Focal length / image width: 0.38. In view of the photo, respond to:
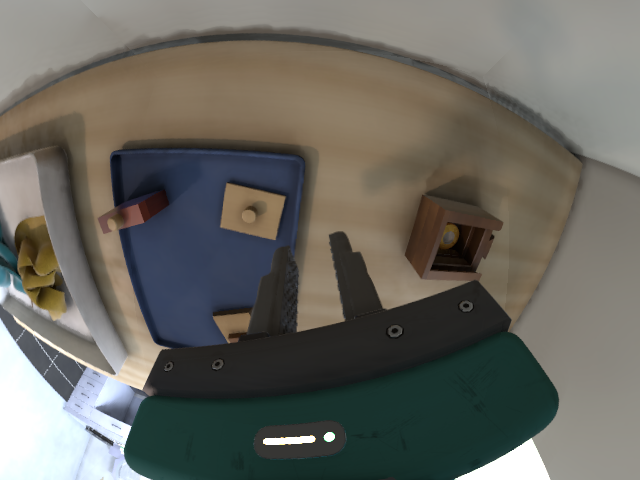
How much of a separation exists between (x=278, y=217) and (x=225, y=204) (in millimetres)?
47

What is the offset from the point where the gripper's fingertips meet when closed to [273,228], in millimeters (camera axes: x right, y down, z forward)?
(-36, -18, 52)

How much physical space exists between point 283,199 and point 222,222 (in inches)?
2.30

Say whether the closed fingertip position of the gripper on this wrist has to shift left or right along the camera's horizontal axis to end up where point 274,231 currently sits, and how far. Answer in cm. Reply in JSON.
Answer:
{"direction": "left", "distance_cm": 3.5}

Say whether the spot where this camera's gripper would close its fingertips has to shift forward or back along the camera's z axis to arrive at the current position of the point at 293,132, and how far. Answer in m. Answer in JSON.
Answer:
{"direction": "forward", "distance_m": 0.025}

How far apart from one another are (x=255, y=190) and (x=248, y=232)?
0.127 feet

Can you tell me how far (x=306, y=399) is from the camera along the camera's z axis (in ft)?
0.15

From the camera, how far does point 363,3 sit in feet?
0.30

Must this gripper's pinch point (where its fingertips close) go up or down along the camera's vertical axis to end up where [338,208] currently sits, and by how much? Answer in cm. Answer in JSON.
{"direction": "up", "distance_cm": 3.6}

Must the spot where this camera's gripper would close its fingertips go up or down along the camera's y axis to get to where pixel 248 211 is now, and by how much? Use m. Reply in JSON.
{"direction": "up", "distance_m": 0.031}

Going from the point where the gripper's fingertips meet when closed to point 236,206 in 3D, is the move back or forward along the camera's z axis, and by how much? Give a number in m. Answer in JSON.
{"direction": "forward", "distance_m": 0.041}

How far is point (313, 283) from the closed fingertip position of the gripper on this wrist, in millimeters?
97

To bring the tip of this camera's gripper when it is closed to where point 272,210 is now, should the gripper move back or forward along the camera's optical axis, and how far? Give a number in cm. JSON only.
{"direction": "forward", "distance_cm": 4.5}

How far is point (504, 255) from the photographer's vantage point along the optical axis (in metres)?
0.25

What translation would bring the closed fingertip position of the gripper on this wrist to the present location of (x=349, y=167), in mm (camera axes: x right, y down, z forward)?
(29, -68, 41)

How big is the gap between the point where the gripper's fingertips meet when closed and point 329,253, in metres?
0.08

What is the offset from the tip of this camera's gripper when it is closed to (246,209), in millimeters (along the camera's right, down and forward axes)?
(-55, -33, 34)

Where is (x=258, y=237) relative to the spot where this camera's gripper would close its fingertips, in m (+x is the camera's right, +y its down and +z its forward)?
(-0.051, -0.010, 0.060)

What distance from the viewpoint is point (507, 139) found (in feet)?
0.60

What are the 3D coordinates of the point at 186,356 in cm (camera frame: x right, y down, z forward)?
(-4.4, 3.8, 6.4)
